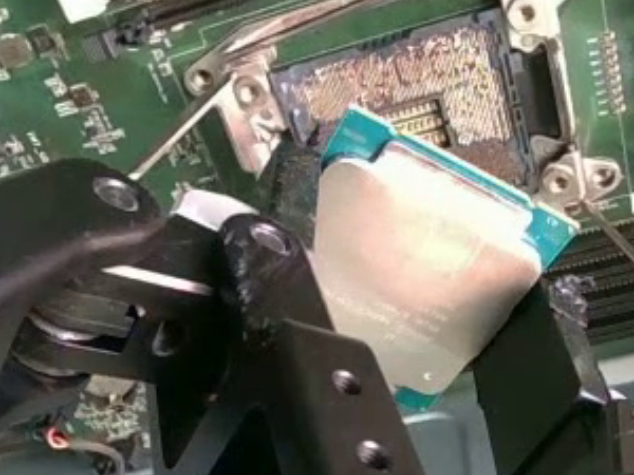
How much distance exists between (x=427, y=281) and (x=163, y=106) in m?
0.108

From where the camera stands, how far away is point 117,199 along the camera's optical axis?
0.105 metres

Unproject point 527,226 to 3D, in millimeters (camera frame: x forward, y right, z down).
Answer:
(141, 36, -2)

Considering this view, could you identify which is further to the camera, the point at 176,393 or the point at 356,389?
the point at 176,393

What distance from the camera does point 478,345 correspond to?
6.00 inches

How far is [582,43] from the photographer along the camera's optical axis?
0.207 meters

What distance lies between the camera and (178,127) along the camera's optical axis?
0.730 feet

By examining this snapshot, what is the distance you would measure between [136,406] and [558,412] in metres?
0.184

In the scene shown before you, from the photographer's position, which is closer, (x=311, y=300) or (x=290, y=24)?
(x=311, y=300)

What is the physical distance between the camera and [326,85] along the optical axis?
8.50 inches

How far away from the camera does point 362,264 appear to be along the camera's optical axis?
0.474 feet

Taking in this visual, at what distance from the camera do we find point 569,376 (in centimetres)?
12.7

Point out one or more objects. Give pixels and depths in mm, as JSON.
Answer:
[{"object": "cpu", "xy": [430, 260], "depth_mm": 143}]

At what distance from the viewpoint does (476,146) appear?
0.220 meters

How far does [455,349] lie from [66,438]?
6.26 inches

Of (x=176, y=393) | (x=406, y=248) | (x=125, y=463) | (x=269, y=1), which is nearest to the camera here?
(x=176, y=393)

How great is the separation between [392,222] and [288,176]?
0.066 ft

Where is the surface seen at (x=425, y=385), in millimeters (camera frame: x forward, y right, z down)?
(159, 21, 28)
